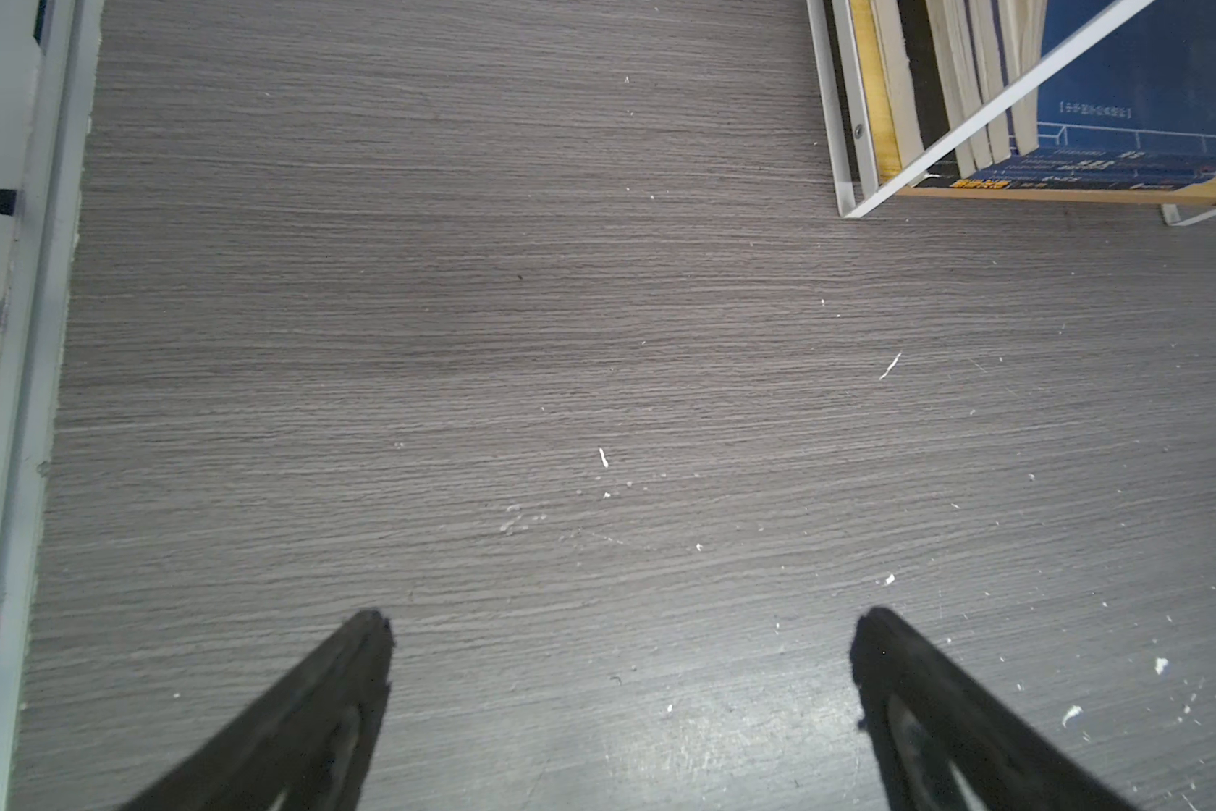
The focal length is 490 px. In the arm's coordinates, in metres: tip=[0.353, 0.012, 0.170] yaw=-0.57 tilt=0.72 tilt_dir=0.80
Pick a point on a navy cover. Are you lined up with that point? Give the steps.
Navy cover: at (1171, 83)
Going straight down, the gripper lands at: (562, 548)
Error right in the picture ≈ 0.319 m
Error up in the picture ≈ 0.223 m
Picture right, in the arm's axes = (cos(yaw), sin(yaw)) = (cos(-0.57), sin(-0.57)) = (0.842, -0.540)
Picture up, in the arm's axes = (-sin(yaw), cos(yaw)) = (0.540, 0.842)
Move = error right × picture right + error up × picture up = 0.319 × (0.842, -0.540) + 0.223 × (0.540, 0.842) = (0.389, 0.016) m
Goal = tip + move = (0.353, 0.012) + (0.389, 0.016) = (0.742, 0.028) m
Distance to move = √(0.389² + 0.016²) = 0.389 m
Lined up (within 0.02 m)? 0.389 ≥ 0.02, so no
